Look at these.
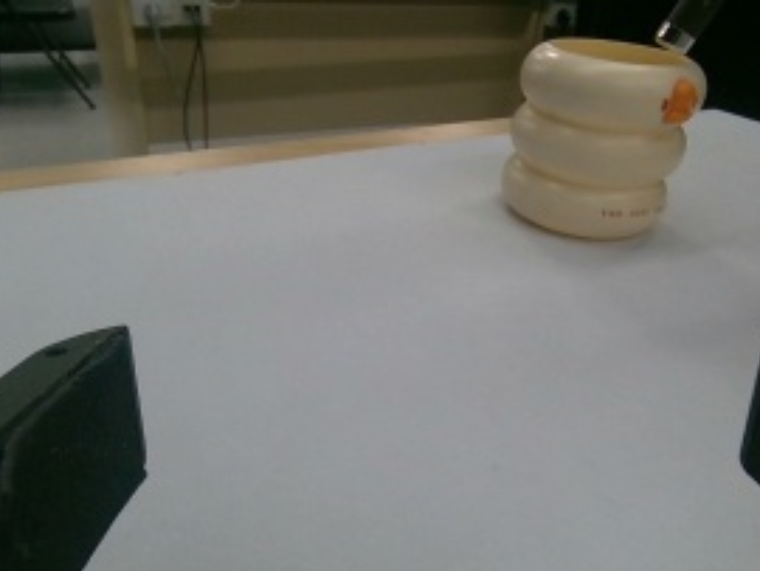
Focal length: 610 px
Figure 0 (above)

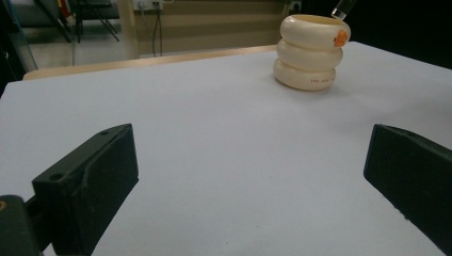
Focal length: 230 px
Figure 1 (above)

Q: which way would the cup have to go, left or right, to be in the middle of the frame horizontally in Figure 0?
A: Left
